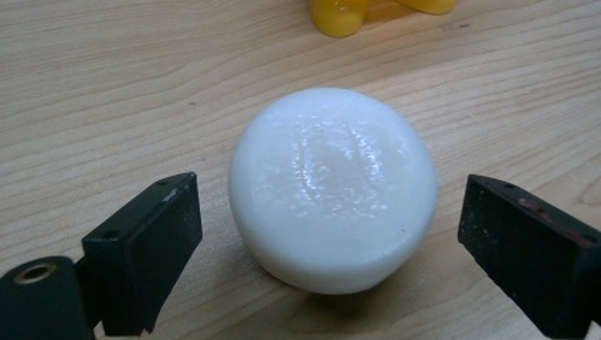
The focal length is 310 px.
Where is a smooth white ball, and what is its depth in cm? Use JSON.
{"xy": [332, 176], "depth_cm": 9.0}
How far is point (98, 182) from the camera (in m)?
0.126
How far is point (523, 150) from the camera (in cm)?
13.8
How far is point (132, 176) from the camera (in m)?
0.127
